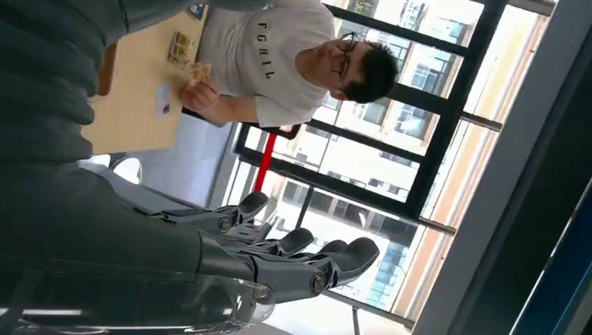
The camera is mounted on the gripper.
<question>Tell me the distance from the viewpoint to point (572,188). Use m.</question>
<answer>2.91</answer>
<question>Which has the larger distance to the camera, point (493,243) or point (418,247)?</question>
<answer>point (418,247)</answer>
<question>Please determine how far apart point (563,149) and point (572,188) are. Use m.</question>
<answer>0.39</answer>
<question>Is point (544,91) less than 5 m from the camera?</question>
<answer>yes</answer>
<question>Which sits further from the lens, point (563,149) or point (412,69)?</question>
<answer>point (412,69)</answer>
